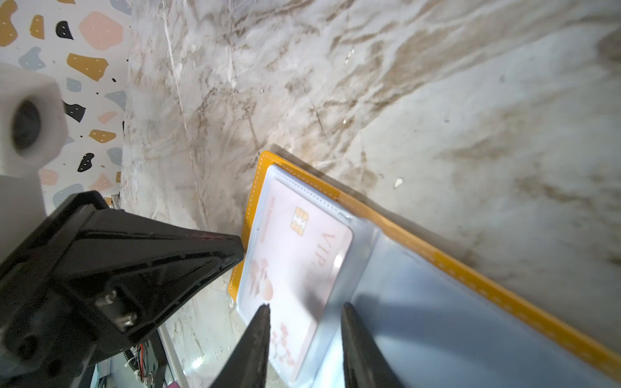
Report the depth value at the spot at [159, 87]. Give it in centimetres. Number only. 27.3
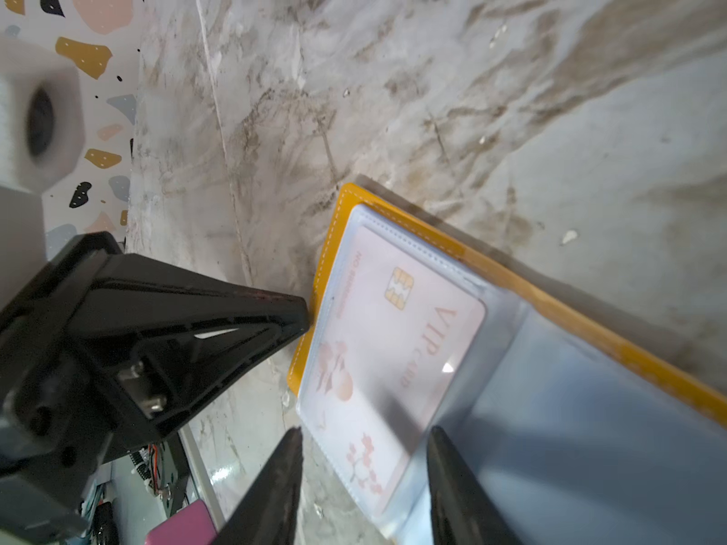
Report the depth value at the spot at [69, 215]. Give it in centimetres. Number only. 46.4
